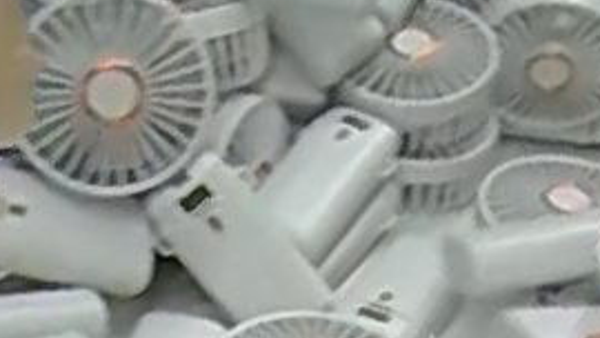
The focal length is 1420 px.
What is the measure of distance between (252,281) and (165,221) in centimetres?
4.7

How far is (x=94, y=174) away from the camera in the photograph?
0.601 meters

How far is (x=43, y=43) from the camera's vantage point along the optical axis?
0.589 m

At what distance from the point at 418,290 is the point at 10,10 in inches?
14.34

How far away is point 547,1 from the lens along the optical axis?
2.467ft

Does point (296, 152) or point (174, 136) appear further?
point (296, 152)

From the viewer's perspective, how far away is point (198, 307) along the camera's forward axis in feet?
2.078

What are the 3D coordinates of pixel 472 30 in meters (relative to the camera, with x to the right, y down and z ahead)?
(0.088, -0.071, 0.734)

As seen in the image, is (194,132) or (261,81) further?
(261,81)

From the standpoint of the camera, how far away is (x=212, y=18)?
653 mm

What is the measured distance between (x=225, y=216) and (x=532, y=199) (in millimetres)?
165

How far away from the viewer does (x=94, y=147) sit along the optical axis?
597mm

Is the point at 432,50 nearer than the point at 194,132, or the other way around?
the point at 194,132

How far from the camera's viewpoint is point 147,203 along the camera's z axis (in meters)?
0.619

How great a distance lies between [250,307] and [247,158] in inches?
2.95

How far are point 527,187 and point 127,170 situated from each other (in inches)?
8.31

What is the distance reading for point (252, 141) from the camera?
0.676 m

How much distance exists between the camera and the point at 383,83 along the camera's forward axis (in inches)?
27.50

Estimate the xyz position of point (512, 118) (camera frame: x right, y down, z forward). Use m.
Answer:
(0.117, -0.027, 0.785)

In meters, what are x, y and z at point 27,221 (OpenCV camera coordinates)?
(-0.114, 0.022, 0.593)

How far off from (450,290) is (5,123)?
336 millimetres
